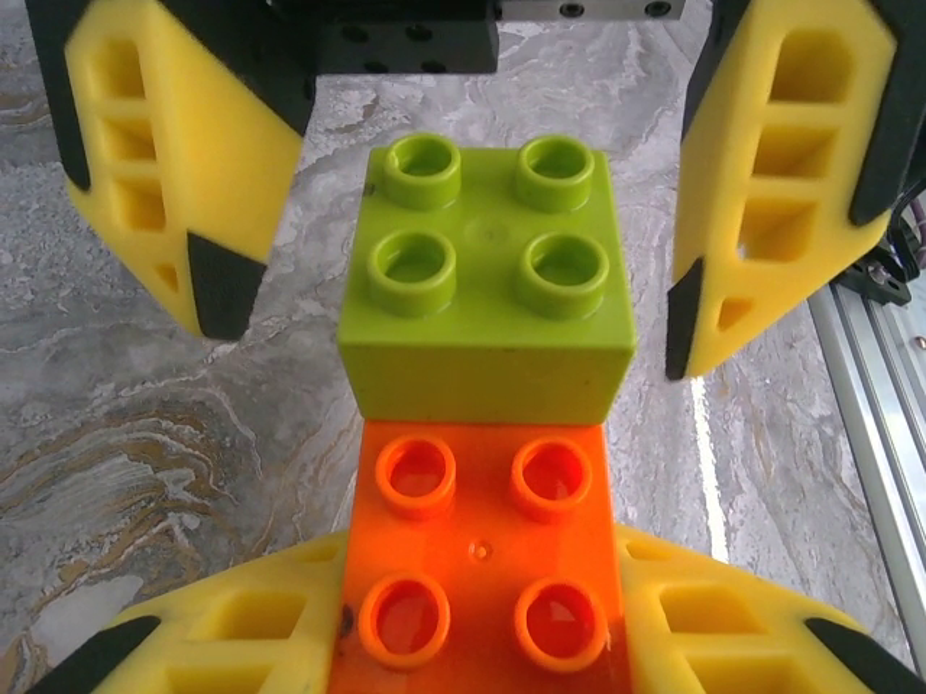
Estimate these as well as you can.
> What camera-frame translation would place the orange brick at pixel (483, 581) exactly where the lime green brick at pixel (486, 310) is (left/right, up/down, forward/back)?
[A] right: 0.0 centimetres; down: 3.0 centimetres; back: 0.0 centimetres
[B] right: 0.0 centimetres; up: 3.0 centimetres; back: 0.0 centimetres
[B]
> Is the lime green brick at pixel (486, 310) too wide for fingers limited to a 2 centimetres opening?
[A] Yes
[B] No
[A]
